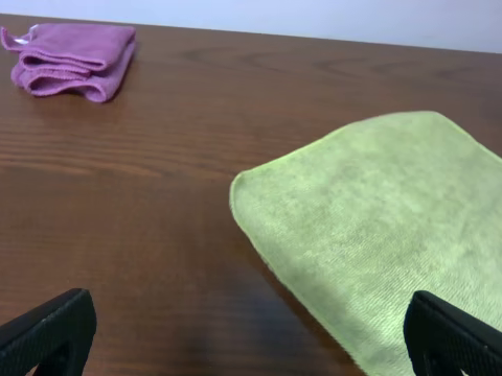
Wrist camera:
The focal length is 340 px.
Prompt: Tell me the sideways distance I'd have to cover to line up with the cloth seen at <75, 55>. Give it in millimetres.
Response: left: 186

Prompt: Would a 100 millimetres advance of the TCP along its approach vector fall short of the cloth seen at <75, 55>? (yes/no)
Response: Yes.

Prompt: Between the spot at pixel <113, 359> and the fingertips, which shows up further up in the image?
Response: The fingertips.

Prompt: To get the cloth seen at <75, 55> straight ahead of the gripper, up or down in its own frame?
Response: up

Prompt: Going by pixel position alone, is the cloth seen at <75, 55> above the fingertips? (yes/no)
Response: Yes.

